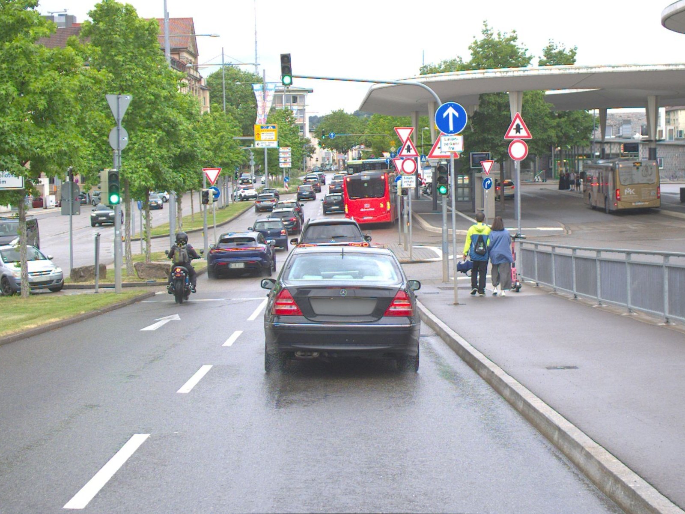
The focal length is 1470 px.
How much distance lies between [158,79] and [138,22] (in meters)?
1.77

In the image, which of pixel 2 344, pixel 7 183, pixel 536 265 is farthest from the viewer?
pixel 536 265

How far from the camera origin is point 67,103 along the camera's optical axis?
3241 cm

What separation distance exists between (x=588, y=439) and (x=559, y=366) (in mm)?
5206

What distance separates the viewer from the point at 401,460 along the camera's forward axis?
32.9 ft

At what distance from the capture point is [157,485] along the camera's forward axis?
8892mm

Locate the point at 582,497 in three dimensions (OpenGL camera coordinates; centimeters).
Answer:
(144, -144, -884)

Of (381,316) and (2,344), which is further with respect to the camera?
(2,344)

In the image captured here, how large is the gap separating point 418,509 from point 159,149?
36382 mm

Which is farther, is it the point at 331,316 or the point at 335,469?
the point at 331,316

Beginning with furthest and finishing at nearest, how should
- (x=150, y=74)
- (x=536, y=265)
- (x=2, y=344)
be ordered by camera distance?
(x=150, y=74) > (x=536, y=265) > (x=2, y=344)

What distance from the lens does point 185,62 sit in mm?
54017

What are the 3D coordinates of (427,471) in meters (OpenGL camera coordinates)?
(0.55, -1.37, -9.43)

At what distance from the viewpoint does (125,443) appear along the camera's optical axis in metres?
10.8

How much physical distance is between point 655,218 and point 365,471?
71.6 metres

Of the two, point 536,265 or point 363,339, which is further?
point 536,265

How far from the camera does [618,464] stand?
8945 mm

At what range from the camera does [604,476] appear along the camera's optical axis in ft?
29.1

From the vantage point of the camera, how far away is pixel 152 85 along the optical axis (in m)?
43.9

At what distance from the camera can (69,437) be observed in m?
11.0

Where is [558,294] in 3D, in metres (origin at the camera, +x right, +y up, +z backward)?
(4.43, -0.75, -30.10)

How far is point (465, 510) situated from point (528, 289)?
23.0 metres

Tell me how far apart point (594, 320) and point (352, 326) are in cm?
801
